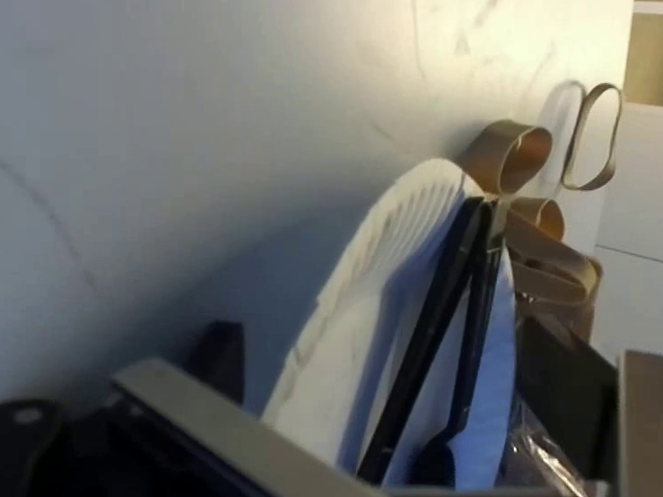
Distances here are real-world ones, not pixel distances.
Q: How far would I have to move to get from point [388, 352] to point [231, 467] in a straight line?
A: 13.1 cm
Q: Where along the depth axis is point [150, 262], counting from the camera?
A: 12.9 cm
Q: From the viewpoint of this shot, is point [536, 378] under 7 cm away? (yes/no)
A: No
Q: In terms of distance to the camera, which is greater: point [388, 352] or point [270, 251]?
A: Point [388, 352]
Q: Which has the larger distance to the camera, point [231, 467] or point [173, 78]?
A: Point [173, 78]
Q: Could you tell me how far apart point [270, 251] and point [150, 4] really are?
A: 6.8 cm
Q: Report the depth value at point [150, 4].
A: 11.2 cm
